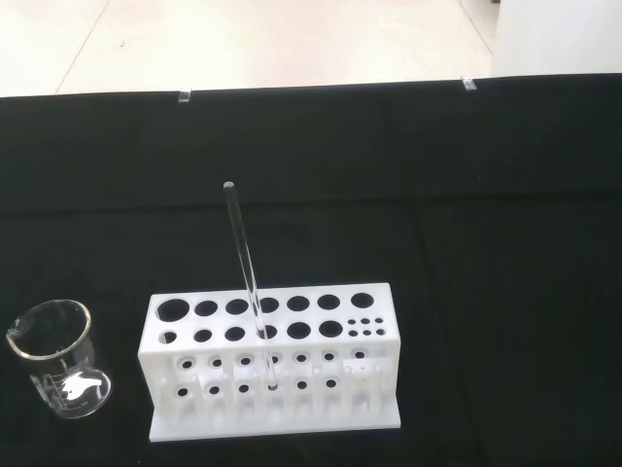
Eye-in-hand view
<question>Please give distance of the point at (377, 442) from the point at (188, 77). [cm]</question>
<answer>214.1</answer>
<question>Give me the range from the camera to the point at (188, 77). [cm]</question>
<answer>243.0</answer>
<question>Figure out whether the point at (377, 442) or the point at (459, 141) is nearer the camera.</question>
<answer>point at (377, 442)</answer>
<question>What's the as-the-crow-flies distance from the point at (459, 141) to the point at (386, 21)? [cm]</question>
<answer>210.5</answer>
<question>What's the camera depth reading for the point at (157, 21)? [cm]</question>
<answer>285.2</answer>
<question>Let me know the depth of the point at (43, 96). [cm]</question>
<answer>104.6</answer>
<question>How far off is the point at (157, 21) from the point at (599, 237)? [cm]</question>
<answer>258.3</answer>
